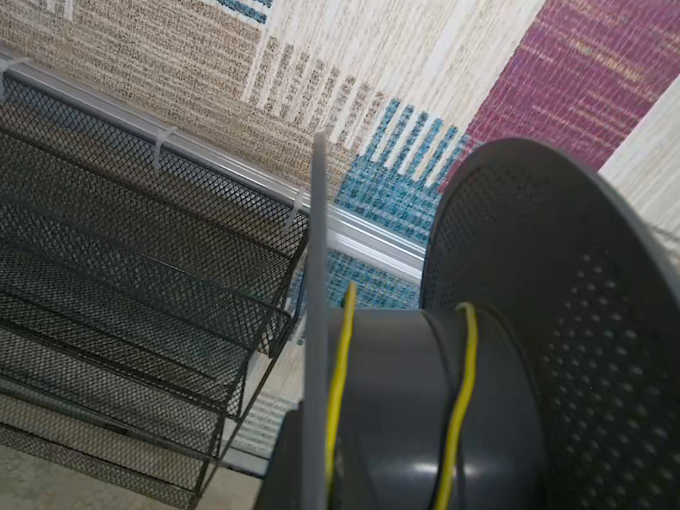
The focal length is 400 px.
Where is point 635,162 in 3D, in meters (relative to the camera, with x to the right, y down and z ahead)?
(0.275, -0.083, 0.381)

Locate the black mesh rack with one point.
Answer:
(50, 264)

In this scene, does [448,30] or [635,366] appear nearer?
[635,366]

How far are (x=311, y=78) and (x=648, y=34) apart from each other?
0.912 ft

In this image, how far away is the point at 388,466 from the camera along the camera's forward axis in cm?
11.5

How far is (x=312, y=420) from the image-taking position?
2.86 inches

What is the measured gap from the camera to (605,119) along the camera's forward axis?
1.177ft

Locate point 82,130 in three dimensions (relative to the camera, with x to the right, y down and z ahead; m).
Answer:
(-0.227, -0.103, 0.333)

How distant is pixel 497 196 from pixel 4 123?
1.374 ft

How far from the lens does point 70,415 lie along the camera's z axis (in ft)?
1.64

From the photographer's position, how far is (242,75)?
345mm

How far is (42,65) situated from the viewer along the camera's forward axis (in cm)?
34.2

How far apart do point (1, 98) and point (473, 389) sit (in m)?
0.42

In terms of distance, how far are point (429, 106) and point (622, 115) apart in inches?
6.68

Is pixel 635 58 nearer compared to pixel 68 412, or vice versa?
pixel 635 58

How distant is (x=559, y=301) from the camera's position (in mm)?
105

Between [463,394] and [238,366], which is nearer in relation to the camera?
[463,394]

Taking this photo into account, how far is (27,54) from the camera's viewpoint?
33.8cm
